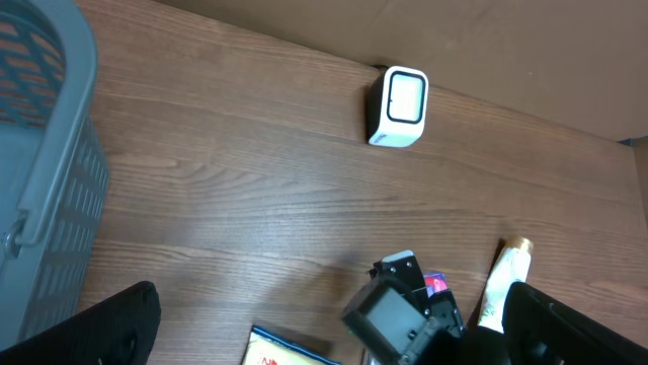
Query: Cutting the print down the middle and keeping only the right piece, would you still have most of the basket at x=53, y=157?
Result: no
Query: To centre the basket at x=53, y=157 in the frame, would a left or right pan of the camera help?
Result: left
